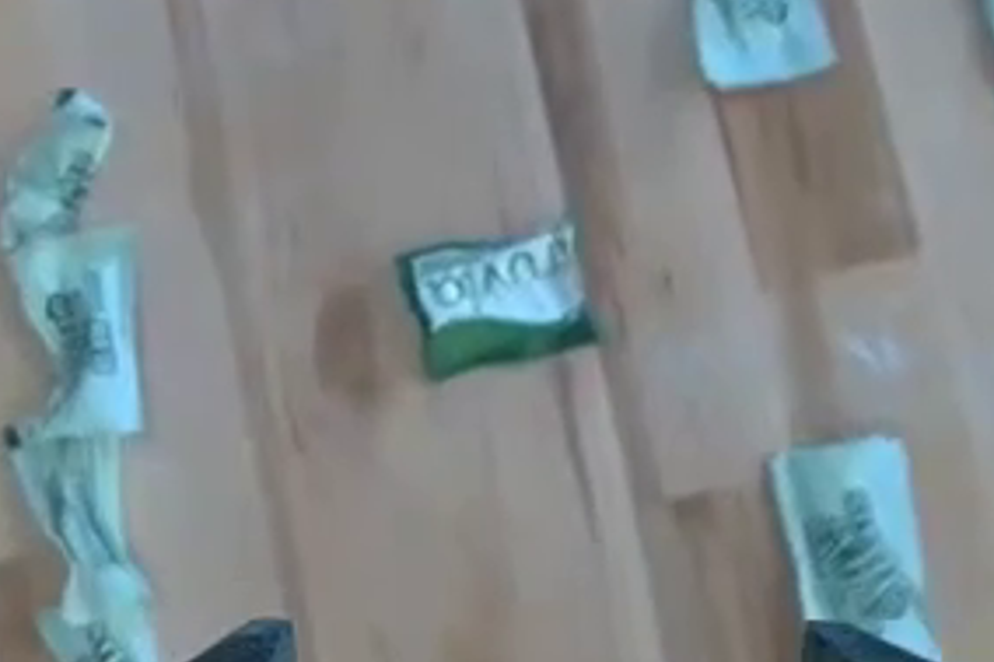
- Tell me if the green packet at (x=495, y=292) would slide into a 9 cm opening without touching the sides.
[A] Yes [B] No
- [A] Yes
